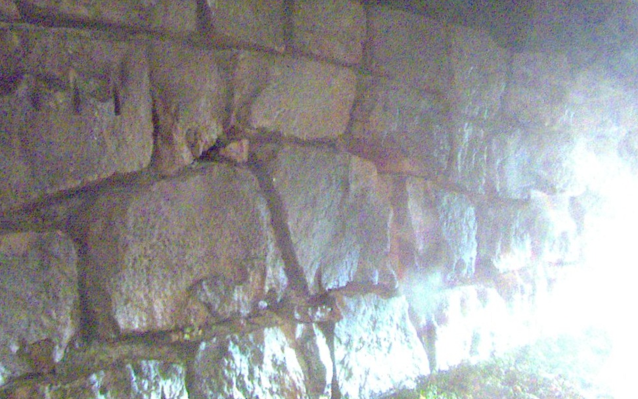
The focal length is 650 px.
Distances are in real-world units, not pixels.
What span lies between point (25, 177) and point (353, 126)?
210 centimetres

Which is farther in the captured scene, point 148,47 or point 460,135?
point 460,135

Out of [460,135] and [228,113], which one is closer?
[228,113]

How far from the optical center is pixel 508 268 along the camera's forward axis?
5308mm

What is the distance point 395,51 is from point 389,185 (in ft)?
2.75

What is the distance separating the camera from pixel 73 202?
271 centimetres

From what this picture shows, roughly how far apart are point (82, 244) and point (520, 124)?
451 centimetres

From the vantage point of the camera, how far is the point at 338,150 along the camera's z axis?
12.7ft

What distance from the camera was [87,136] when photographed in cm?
260

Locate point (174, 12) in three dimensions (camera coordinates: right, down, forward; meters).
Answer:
(-0.68, -0.84, 2.98)

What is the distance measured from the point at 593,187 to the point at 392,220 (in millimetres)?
3500

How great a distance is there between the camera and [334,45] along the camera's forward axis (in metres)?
3.82

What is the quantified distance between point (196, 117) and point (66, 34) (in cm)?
72

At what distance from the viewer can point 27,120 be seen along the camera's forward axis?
2398mm

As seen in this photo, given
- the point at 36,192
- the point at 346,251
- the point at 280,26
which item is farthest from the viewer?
the point at 346,251

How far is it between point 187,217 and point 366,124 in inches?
58.1

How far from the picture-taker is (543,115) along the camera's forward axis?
5.86 m

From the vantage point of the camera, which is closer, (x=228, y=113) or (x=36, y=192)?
(x=36, y=192)

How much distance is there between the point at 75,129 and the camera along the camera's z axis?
101 inches

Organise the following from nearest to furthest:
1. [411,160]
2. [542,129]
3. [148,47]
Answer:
[148,47]
[411,160]
[542,129]

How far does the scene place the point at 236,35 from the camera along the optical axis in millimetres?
3307

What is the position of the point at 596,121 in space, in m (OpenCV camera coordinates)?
(2.67, -0.73, 6.71)

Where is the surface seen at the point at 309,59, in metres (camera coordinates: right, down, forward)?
(-0.06, -0.76, 3.68)
